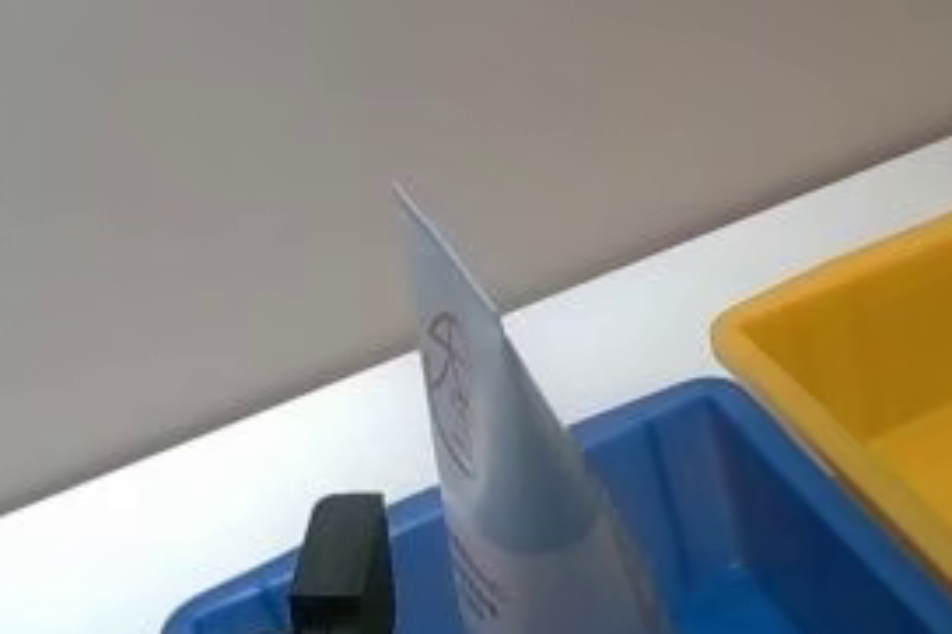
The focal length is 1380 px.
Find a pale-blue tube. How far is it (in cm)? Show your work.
Pixel: (540, 579)
Opposite edges: (447, 542), (595, 478)
Apparent size = √((595 - 447)² + (542 - 478)²) = 161 px
Physical size ≈ 3.3 cm
Distance = focal length · physical size / apparent size = 1380 · 3.3 / 161 = 28.3 cm
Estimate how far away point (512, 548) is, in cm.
26.9
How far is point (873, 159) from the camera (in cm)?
62.7
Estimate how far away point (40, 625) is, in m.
0.457
